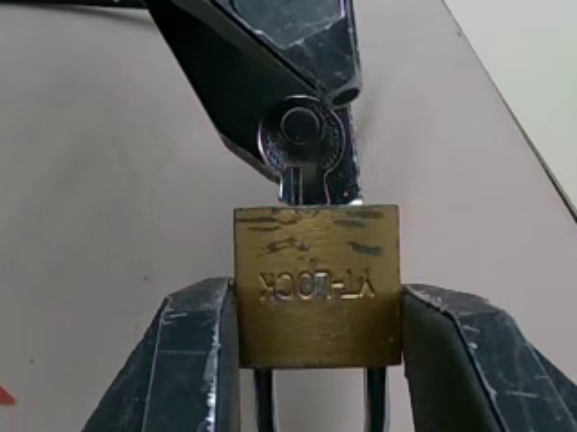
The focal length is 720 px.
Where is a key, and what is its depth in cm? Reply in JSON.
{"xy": [302, 138], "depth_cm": 11.5}
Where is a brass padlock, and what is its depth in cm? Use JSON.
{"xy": [317, 311], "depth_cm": 10.8}
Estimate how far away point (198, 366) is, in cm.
7.5
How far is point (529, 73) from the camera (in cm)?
31.2
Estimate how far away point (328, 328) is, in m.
0.108
